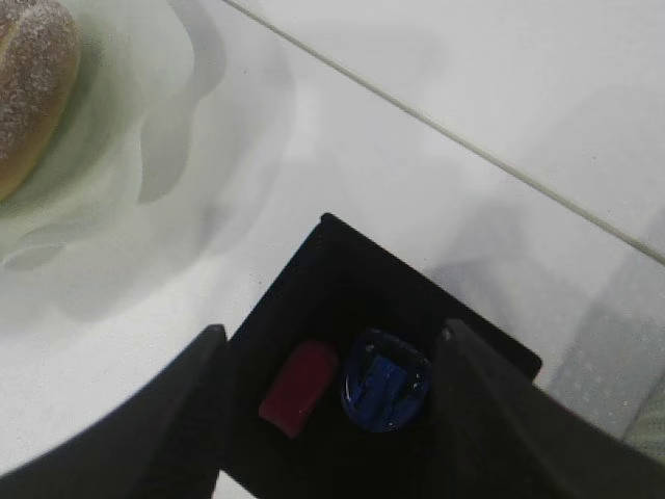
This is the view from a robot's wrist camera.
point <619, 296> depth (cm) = 25
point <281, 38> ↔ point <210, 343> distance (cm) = 23
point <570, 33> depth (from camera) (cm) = 29
